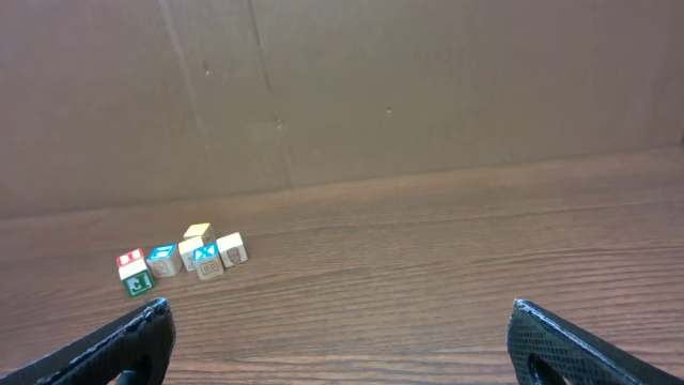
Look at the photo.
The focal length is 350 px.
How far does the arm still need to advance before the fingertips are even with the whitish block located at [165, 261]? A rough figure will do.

29 centimetres

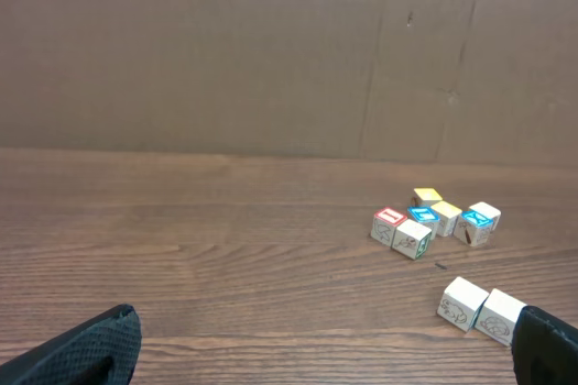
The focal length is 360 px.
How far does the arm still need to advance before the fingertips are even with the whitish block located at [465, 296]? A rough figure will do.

17 centimetres

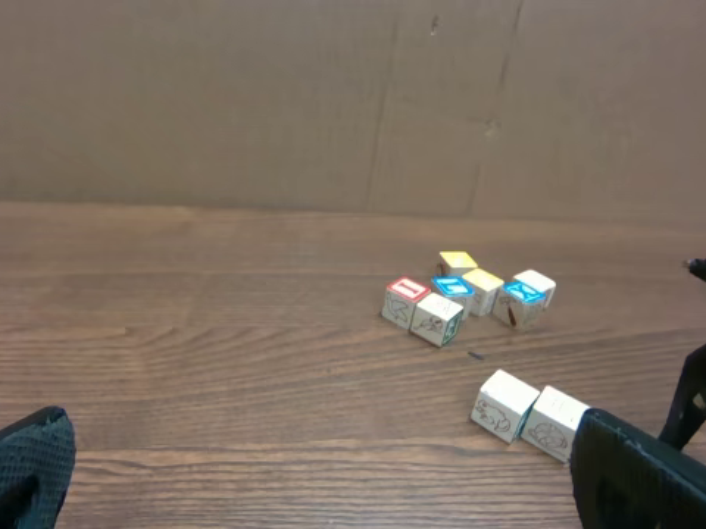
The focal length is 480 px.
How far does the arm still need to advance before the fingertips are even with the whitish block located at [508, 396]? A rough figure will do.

17 centimetres

